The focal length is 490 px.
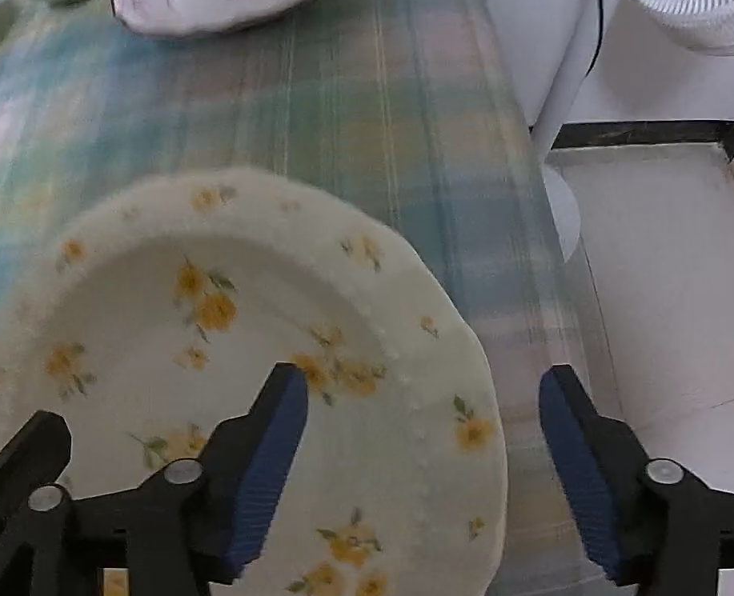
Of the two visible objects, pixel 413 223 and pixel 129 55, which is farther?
pixel 129 55

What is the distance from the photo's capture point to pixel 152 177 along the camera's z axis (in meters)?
0.230

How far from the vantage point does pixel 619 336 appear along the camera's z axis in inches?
35.10

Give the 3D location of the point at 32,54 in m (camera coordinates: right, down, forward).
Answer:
(-0.269, -0.177, 0.285)

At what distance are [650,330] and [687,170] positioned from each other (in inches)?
17.19

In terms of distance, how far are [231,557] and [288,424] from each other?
0.038 metres

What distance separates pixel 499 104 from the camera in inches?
8.86

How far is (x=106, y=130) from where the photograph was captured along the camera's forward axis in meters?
0.246

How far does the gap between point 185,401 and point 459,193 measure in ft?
0.476

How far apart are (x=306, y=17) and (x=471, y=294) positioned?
19.2 cm

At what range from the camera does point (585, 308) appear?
0.918 m

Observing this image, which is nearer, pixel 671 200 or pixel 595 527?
pixel 595 527

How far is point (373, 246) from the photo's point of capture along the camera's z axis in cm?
16.3

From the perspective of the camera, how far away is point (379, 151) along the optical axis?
0.725ft

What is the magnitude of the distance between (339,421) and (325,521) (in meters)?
0.038

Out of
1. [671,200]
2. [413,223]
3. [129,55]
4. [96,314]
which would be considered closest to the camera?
[96,314]

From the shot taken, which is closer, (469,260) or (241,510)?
(241,510)

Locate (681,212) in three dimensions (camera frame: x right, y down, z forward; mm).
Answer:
(717, -184, 953)

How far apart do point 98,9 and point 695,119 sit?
1179mm

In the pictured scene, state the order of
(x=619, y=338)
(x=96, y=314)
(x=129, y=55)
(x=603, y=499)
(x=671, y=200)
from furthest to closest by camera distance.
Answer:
(x=671, y=200)
(x=619, y=338)
(x=129, y=55)
(x=96, y=314)
(x=603, y=499)

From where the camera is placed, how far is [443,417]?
0.148 m

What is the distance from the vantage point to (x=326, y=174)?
0.721 feet

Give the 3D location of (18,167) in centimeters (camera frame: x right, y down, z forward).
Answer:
(-22.4, -7.4, 24.7)
